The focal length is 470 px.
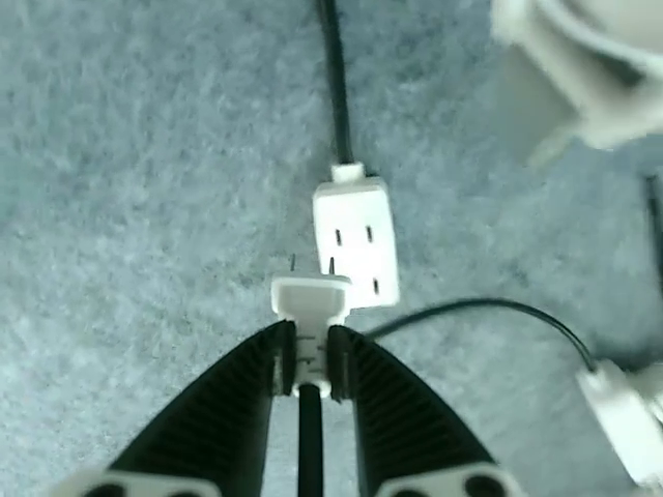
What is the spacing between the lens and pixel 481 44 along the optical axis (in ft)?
0.534

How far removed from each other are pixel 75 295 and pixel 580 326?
0.229 meters

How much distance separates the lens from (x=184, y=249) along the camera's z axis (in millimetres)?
202

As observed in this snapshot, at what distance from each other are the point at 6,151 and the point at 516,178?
0.664 feet

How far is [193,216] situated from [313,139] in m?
0.061

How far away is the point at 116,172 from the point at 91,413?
139mm

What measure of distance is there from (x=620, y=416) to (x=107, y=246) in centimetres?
23.0

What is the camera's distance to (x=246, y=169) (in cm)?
18.6

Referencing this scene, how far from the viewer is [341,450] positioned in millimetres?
249

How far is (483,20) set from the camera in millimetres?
160

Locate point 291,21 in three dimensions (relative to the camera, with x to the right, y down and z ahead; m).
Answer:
(-0.019, -0.079, 0.163)

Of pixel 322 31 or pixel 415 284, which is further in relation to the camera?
pixel 415 284

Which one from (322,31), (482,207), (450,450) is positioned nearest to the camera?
(450,450)

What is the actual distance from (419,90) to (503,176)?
0.047m

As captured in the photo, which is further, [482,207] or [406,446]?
[482,207]

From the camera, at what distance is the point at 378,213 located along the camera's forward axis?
17.3 cm

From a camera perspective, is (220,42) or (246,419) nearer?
(246,419)

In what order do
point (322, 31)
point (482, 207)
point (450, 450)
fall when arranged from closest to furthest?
point (450, 450) → point (322, 31) → point (482, 207)

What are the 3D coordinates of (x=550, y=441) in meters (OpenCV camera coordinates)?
(0.105, 0.099, 0.240)

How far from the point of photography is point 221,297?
0.694ft

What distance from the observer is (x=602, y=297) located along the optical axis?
0.202m

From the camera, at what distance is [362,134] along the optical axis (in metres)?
0.178

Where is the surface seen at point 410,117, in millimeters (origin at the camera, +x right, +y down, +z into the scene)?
(25, -49, 174)
